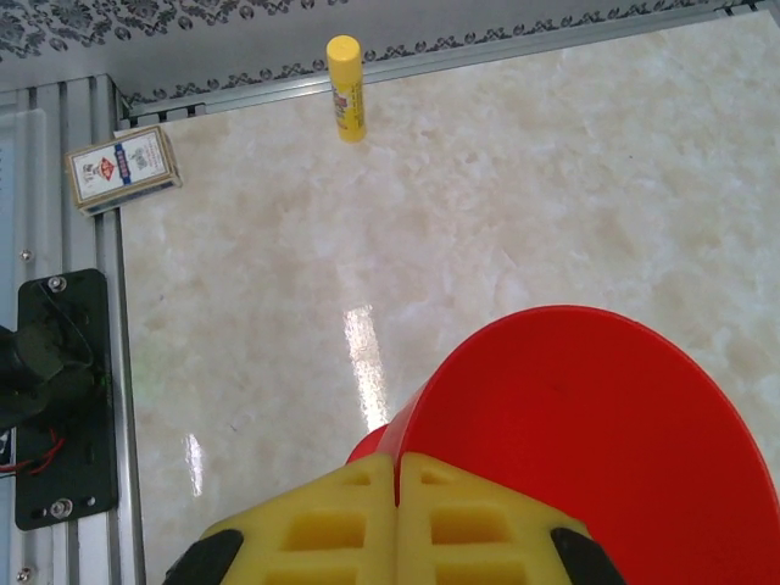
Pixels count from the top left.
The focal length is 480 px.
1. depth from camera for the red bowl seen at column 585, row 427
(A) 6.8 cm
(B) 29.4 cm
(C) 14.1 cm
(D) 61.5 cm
C
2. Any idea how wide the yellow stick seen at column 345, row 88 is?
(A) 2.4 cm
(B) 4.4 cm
A
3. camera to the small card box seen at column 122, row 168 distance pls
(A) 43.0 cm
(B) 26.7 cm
A
